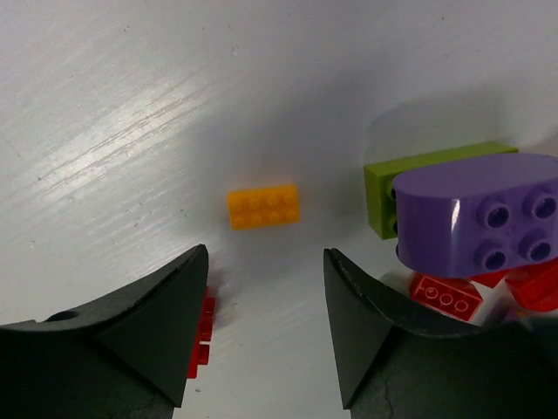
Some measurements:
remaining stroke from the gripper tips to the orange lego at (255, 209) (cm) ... 1.7
